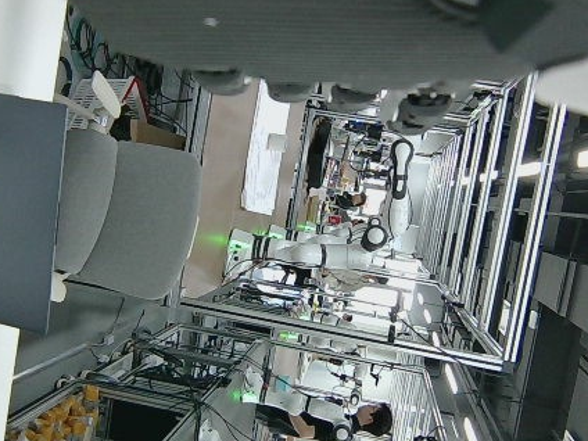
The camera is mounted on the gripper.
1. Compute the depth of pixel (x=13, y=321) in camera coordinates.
around 89.0 centimetres
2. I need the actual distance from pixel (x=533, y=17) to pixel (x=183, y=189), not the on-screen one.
around 124.6 centimetres
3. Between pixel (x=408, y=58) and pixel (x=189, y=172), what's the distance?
around 122.5 centimetres
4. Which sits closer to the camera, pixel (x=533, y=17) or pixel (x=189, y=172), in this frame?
pixel (x=533, y=17)
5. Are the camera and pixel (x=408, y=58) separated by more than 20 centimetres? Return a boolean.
false
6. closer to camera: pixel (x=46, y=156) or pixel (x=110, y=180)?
pixel (x=46, y=156)
